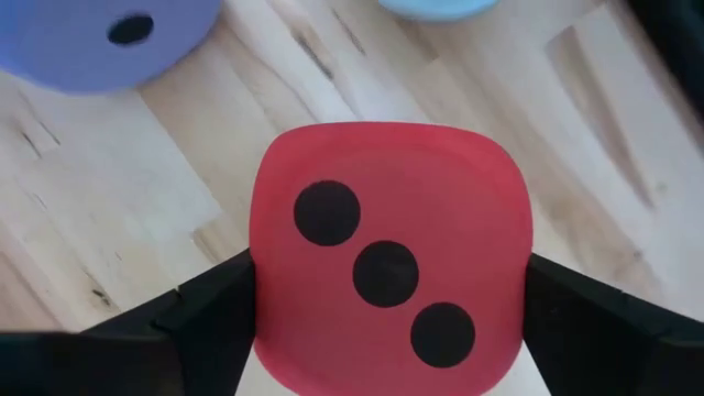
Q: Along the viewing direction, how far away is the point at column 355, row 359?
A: 3.6 in from the camera.
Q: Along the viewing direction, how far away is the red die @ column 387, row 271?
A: 3.6 in from the camera.
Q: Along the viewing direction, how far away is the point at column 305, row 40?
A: 6.9 in from the camera.
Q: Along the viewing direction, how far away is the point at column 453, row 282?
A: 3.6 in from the camera.
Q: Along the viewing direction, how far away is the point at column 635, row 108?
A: 7.3 in from the camera.
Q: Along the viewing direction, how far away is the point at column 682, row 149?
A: 7.4 in from the camera.
